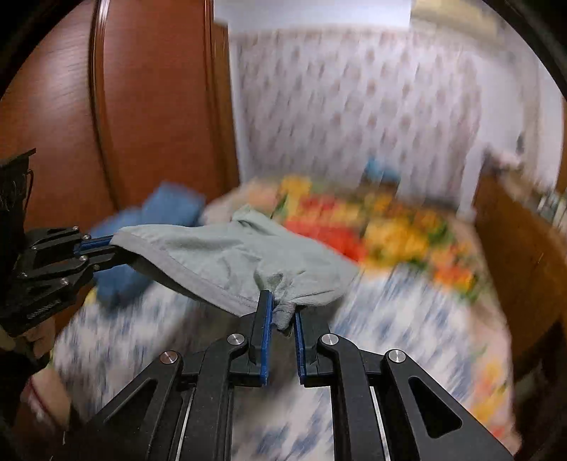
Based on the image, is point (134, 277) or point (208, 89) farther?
point (208, 89)

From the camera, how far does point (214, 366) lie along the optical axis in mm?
62

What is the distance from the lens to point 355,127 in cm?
164.0

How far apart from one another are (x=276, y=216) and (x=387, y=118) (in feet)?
4.384

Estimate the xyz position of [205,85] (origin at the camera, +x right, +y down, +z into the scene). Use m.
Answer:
(-0.425, -0.879, 0.947)

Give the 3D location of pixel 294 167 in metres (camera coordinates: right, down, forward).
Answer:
(0.129, -0.739, 2.086)

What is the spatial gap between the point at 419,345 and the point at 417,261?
635mm

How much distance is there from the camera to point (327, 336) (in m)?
0.080

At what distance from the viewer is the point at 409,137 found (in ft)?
4.811

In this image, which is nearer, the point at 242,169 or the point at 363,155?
the point at 363,155

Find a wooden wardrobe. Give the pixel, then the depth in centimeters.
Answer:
[142, 106], 66.3 centimeters

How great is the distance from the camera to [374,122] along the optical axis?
1.547 m

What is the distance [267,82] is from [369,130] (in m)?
1.046

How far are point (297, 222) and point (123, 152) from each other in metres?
0.866

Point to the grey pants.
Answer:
[227, 259]

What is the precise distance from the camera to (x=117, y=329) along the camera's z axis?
304 mm

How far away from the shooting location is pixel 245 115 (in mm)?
1937

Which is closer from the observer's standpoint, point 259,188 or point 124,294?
point 124,294

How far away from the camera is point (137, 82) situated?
582 mm
